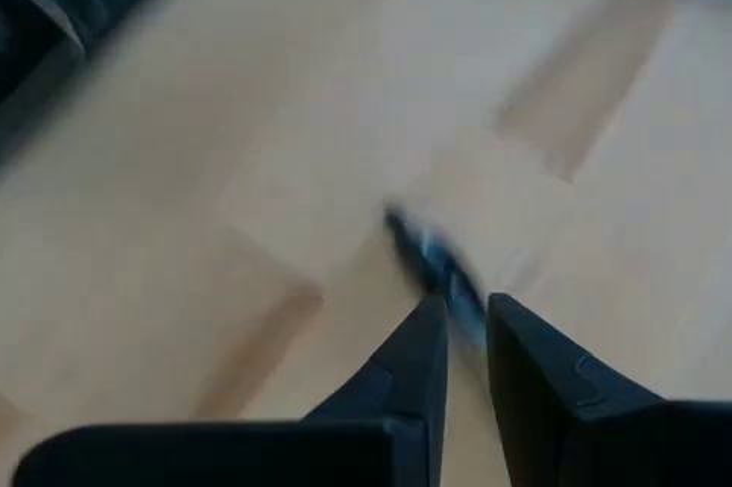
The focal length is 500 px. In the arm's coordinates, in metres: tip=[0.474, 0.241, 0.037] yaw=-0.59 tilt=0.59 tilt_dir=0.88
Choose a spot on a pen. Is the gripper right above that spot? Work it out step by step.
Pen: at (430, 260)
Where the gripper would land: (442, 320)
Error right in the picture ≈ -0.004 m
Error up in the picture ≈ 0.017 m
Picture right, in the arm's axes = (cos(yaw), sin(yaw)) = (cos(-0.59), sin(-0.59)) = (0.831, -0.556)
Picture up, in the arm's axes = (-sin(yaw), cos(yaw)) = (0.556, 0.831)
Move = error right × picture right + error up × picture up = -0.004 × (0.831, -0.556) + 0.017 × (0.556, 0.831) = (0.006, 0.016) m
Goal = tip + move = (0.474, 0.241) + (0.006, 0.016) = (0.480, 0.257) m
Distance to move = √(0.006² + 0.016²) = 0.017 m
Lined up (within 0.02 m)? 0.017 < 0.02, so yes
